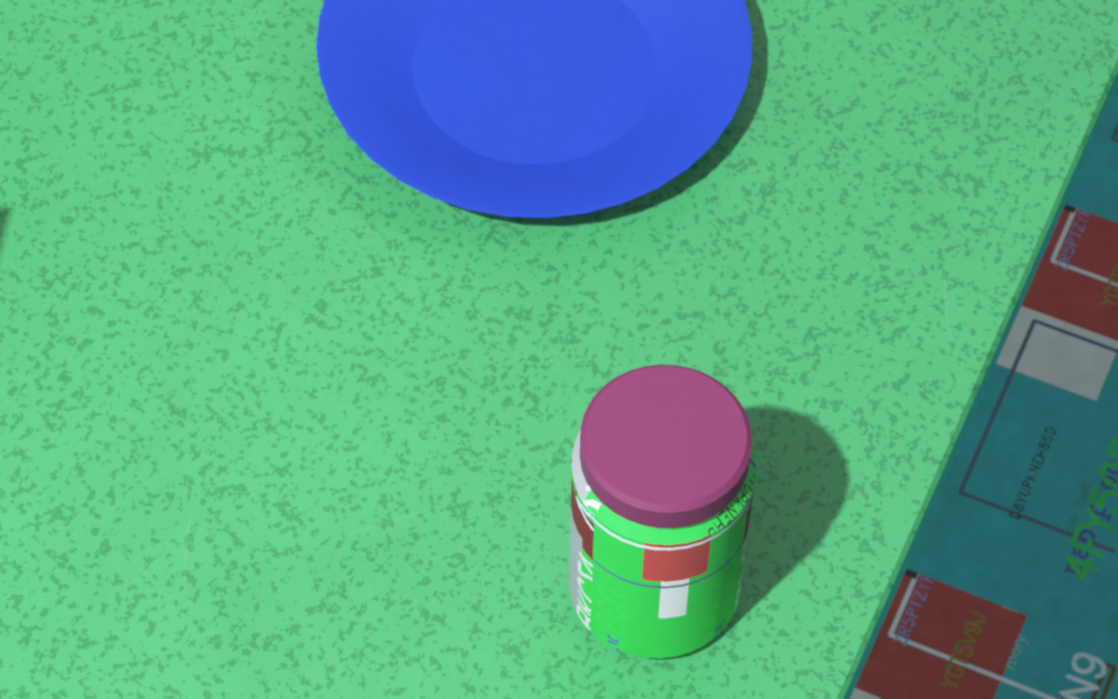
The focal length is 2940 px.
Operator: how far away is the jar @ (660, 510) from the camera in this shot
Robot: 100.0 cm
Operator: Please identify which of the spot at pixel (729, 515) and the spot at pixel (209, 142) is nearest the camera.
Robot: The spot at pixel (729, 515)
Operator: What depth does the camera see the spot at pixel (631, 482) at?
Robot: 100.4 cm
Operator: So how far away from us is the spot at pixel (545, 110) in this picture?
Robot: 122.5 cm
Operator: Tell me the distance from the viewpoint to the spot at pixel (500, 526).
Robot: 112.4 cm
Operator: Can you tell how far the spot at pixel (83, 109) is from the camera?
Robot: 122.8 cm
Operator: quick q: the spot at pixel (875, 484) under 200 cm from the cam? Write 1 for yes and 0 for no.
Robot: 1
